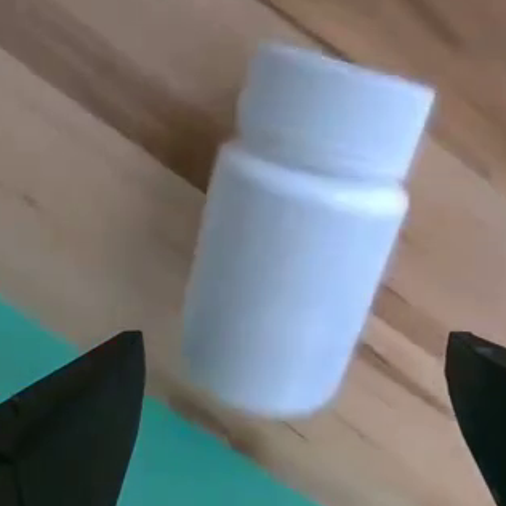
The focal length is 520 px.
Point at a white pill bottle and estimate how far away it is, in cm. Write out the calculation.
Position in the image: (303, 293)
Opposite edges: (243, 412), (348, 63)
Apparent size = sqrt((348 - 243)^2 + (412 - 63)^2) = 364 px
True size: about 7.3 cm
Depth = focal length * true size / apparent size = 520 * 7.3 / 364 = 10.4 cm
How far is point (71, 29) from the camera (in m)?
0.12
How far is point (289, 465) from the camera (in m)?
0.17
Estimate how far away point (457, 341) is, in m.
0.10
